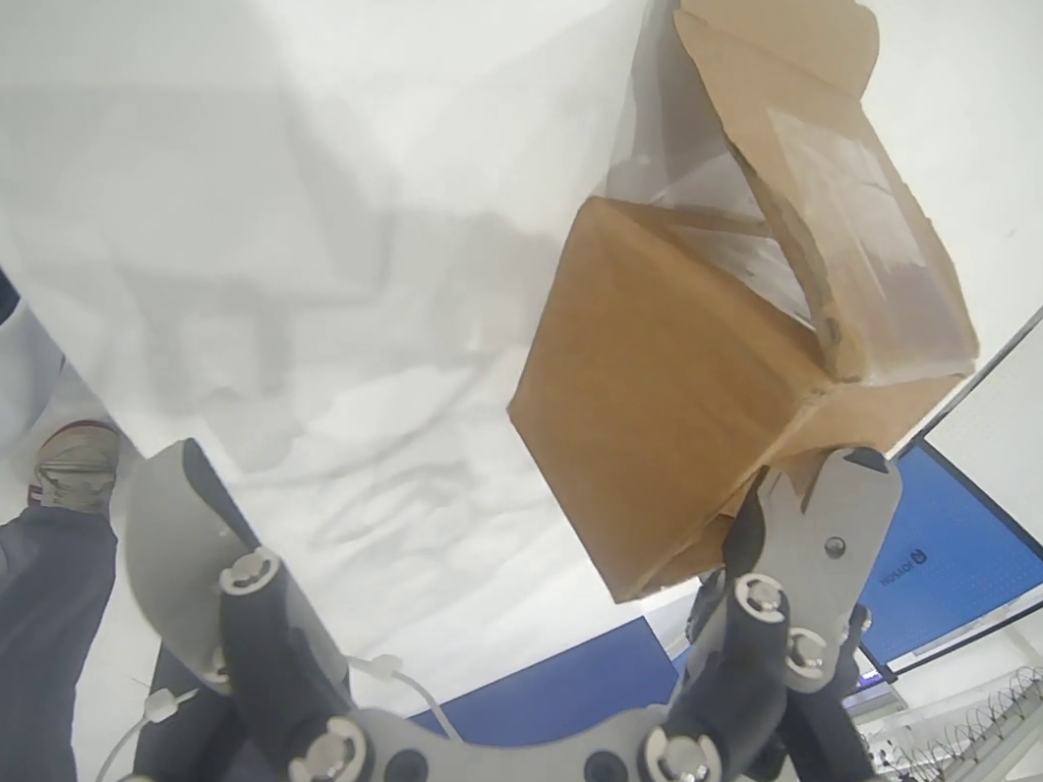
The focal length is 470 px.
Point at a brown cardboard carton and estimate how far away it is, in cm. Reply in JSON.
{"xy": [680, 363], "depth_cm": 10.7}
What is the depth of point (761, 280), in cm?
10.8
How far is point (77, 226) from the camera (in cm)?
8.3
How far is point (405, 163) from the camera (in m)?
0.100
